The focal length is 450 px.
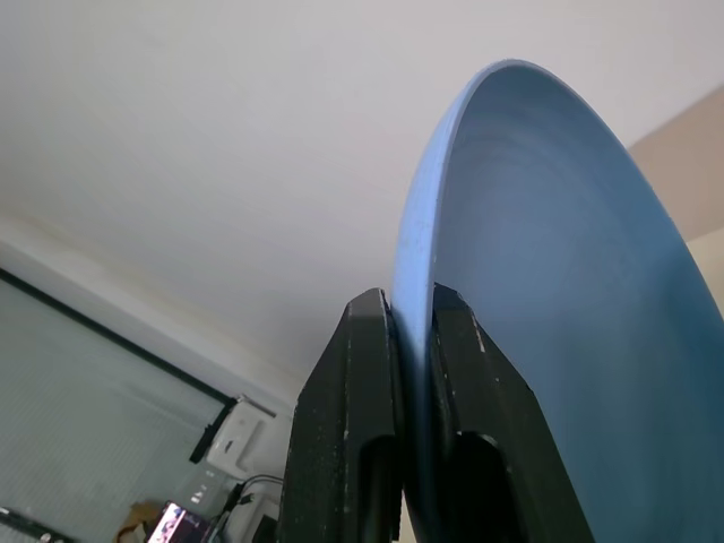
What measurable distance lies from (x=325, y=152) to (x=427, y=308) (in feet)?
2.608

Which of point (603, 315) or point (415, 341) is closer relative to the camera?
point (415, 341)

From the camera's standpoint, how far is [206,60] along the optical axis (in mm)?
784

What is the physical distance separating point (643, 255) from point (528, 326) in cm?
8.5

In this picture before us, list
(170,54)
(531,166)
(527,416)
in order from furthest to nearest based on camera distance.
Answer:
1. (170,54)
2. (531,166)
3. (527,416)

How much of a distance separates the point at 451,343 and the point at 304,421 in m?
0.025

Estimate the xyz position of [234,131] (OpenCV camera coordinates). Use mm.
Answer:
(-234, -270, 864)

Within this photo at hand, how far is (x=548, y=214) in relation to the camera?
0.550 feet

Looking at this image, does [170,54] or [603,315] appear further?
[170,54]

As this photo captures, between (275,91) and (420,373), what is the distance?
80.1cm

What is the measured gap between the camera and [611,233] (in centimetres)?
19.0

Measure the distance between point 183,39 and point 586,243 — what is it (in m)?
0.802

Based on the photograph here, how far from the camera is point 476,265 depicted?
0.136 meters

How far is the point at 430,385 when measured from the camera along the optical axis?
0.068 m

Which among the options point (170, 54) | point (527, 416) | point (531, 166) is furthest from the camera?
point (170, 54)

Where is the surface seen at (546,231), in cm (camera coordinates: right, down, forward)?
(7.2, -1.5, 16.7)

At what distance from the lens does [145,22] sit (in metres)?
0.760

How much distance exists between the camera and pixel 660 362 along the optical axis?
0.615 feet

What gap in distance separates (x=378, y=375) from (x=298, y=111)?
2.602ft

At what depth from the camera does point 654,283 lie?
196 millimetres

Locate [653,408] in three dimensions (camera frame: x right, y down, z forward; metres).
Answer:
(0.118, 0.055, 0.176)

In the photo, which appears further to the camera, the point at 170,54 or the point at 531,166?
the point at 170,54

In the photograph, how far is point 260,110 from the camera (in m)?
0.814
